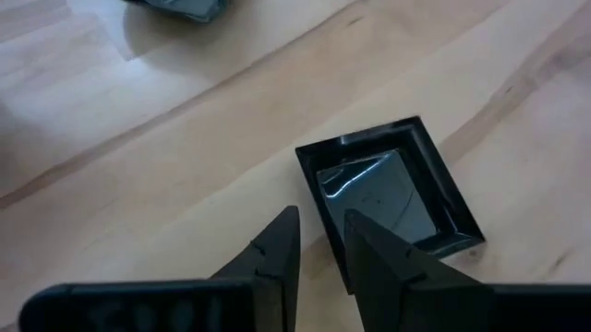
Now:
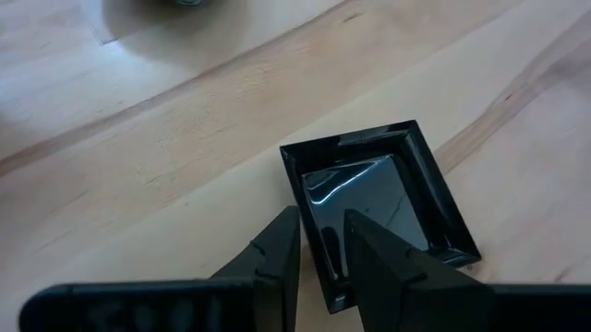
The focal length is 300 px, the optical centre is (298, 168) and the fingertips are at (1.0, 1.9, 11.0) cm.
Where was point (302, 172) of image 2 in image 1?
[317, 170]
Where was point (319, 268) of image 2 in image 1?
[337, 256]
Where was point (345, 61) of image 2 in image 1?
[350, 63]
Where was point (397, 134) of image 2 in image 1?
[402, 129]
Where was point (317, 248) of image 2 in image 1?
[333, 238]
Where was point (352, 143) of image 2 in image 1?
[360, 140]
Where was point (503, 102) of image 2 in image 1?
[504, 95]
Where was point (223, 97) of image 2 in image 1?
[238, 104]
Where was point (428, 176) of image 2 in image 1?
[433, 168]
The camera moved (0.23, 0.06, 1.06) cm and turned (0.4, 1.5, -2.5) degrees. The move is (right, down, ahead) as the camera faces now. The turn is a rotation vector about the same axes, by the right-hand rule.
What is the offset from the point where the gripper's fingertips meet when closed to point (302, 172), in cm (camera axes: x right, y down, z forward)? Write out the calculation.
Same point in image 1: (317, 170)
Lens distortion: small
With the camera's turn undone = (317, 170) rotated by (-0.4, -1.5, 2.5) degrees = (309, 173)
Shift in x = 309 - 302 = 7 px, too small to triangulate
Depth ≈ 12.3 cm
Right of the camera = (x - centre x) * depth / focal length = (302 - 298) * 12.3 / 300 = 0.2 cm
Down from the camera = (y - centre y) * depth / focal length = (172 - 168) * 12.3 / 300 = 0.2 cm
Offset = (right, down, depth) - fingertips = (0.2, 0.2, 12.3) - (1.0, 1.9, 11.0) = (-0.8, -1.7, 1.3) cm
Would closing now pinch that exact spot? no
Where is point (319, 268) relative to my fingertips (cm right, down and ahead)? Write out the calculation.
Same point in image 1: (337, 256)
Lens distortion: small
With the camera's turn undone = (337, 256) rotated by (-0.4, -1.5, 2.5) degrees = (325, 259)
Shift in y = 259 - 268 = -9 px, too small to triangulate
Depth ≈ 10.4 cm
Right of the camera = (x - centre x) * depth / focal length = (319 - 298) * 10.4 / 300 = 0.7 cm
Down from the camera = (y - centre y) * depth / focal length = (268 - 168) * 10.4 / 300 = 3.5 cm
Offset = (right, down, depth) - fingertips = (0.7, 3.5, 10.4) - (1.0, 1.9, 11.0) = (-0.3, 1.6, -0.6) cm
Would closing now pinch that exact spot? maybe
